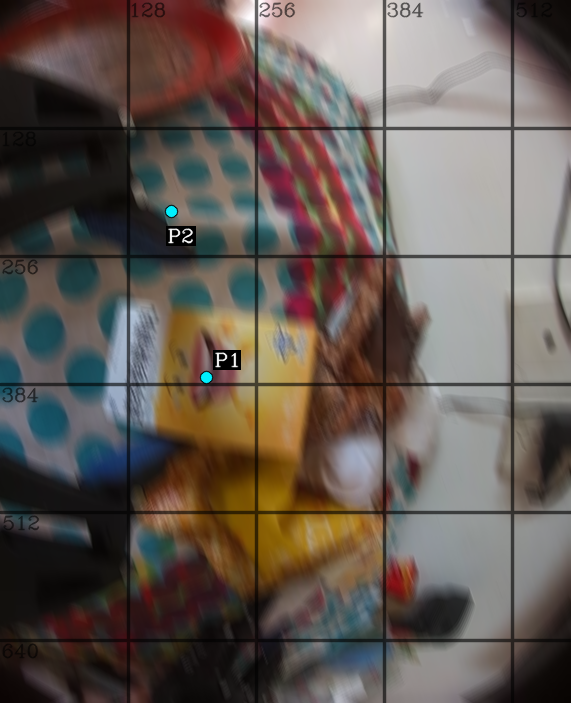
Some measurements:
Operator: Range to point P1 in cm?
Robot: 9 centimeters
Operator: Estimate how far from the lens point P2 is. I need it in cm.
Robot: 13 centimeters
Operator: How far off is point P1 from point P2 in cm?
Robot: 9 centimeters
